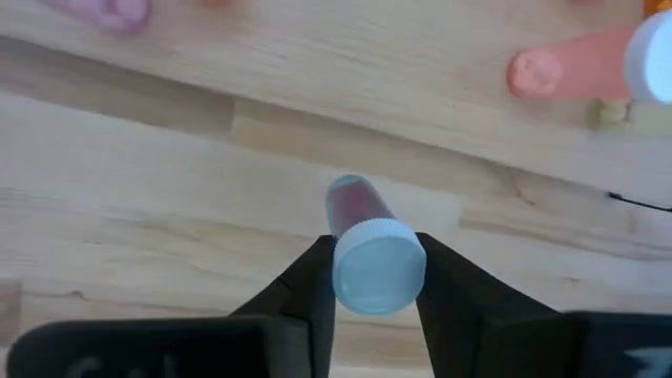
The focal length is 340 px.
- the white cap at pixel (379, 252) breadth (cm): 2
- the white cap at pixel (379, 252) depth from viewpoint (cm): 8
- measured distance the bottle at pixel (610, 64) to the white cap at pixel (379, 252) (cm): 10
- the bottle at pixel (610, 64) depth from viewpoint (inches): 4
